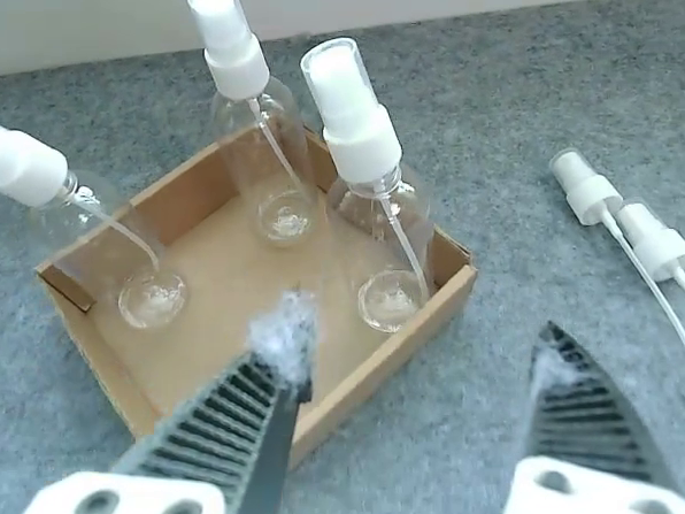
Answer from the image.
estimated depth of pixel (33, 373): 27.5 cm
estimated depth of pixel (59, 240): 20.8 cm
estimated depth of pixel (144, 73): 39.1 cm
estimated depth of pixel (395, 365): 23.5 cm
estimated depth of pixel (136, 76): 39.0 cm
